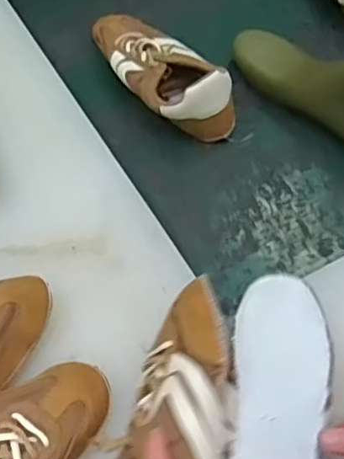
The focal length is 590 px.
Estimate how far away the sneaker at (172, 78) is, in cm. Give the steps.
Edges: (92, 32), (235, 119)
Actual span across the line of sight ≈ 21.9 cm
Span in the image = √((235 - 92)² + (119 - 32)²) = 167 px
Distance from the camera = focal length × actual span / span in the image = 590 × 21.9 / 167 = 77.4 cm
